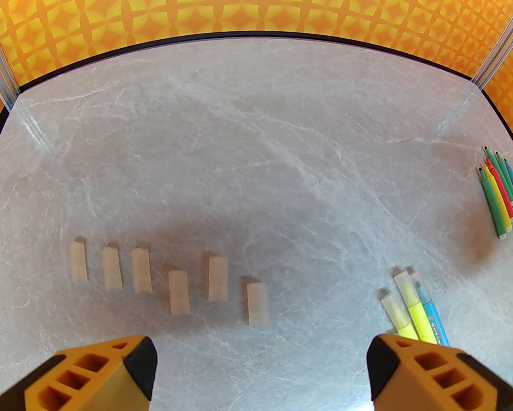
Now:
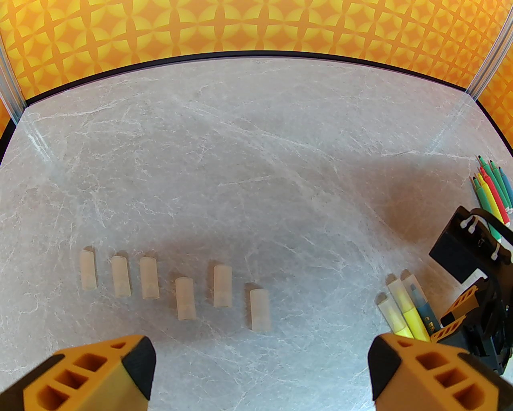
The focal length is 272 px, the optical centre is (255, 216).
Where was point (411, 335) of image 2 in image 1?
[414, 333]
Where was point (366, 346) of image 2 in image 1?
[367, 344]
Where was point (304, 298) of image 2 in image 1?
[304, 292]
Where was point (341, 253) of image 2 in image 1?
[344, 244]
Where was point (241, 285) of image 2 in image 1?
[238, 278]
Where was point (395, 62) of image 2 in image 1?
[401, 47]
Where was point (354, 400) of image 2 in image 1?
[353, 399]
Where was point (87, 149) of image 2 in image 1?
[78, 135]
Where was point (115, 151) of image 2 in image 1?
[107, 135]
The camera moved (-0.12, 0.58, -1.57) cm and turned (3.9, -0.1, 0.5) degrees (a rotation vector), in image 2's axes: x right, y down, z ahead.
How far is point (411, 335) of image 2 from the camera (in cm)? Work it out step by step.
In image 1: (414, 333)
Lens distortion: too large to triangulate
Depth by eye ≈ 20.9 cm
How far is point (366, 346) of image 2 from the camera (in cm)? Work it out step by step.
In image 1: (367, 344)
Lens distortion: too large to triangulate
Depth by eye ≈ 21.4 cm
